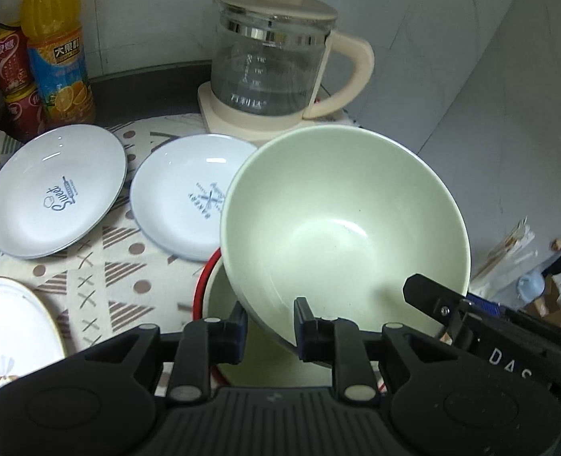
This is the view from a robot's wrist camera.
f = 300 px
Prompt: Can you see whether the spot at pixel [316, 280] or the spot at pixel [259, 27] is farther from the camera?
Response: The spot at pixel [259, 27].

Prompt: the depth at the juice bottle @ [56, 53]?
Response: 24.2cm.

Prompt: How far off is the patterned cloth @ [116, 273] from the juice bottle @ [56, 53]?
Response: 28.8cm.

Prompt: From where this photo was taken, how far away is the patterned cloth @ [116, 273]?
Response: 27.2cm.

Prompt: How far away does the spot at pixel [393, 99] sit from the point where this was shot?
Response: 72.2cm.

